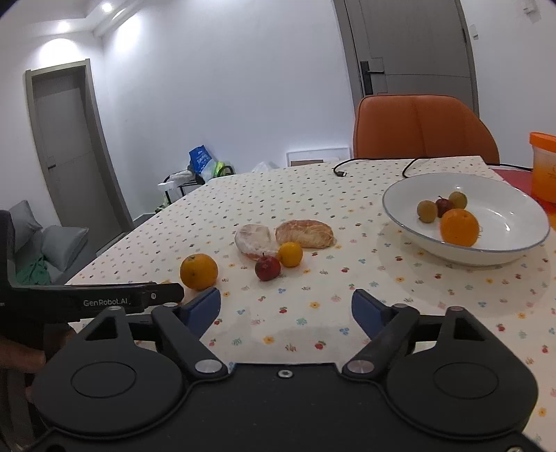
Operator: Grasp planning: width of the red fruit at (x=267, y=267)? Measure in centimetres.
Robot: 2.5
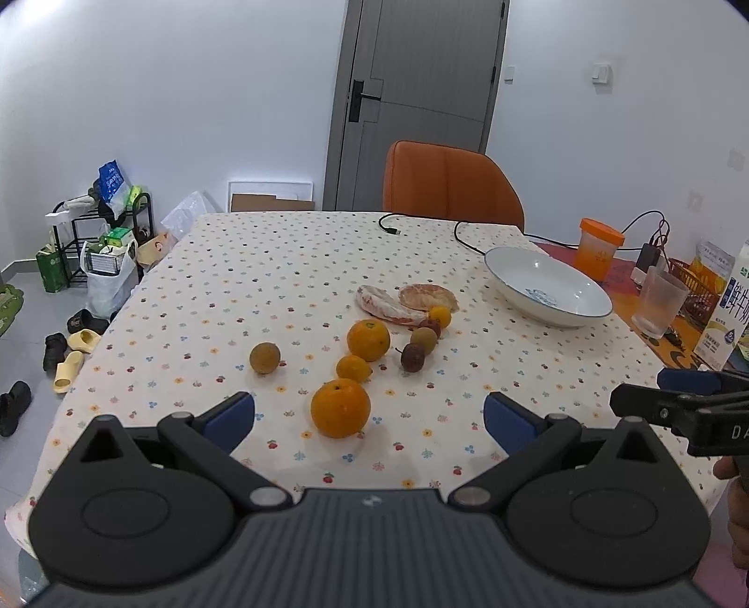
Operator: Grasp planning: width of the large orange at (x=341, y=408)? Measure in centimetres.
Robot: 4.2
